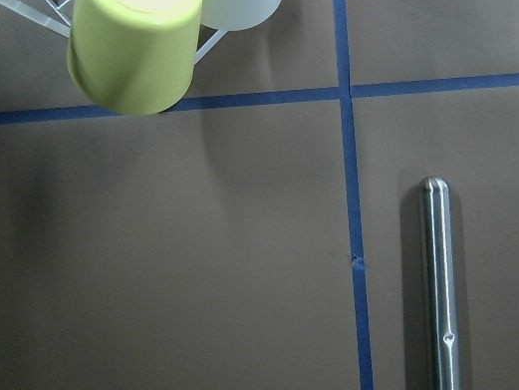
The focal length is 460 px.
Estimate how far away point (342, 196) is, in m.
0.365
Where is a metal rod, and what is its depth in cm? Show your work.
Location: (435, 193)
Edges: (426, 284), (453, 282)
Size in the image = sqrt((453 - 426)**2 + (284 - 282)**2) = 27 px
Real size ~ 1.9 cm
Distance = focal length * real size / size in the image = 460 * 1.9 / 27 = 32.4 cm
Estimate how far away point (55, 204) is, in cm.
37.2
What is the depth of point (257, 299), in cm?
36.6
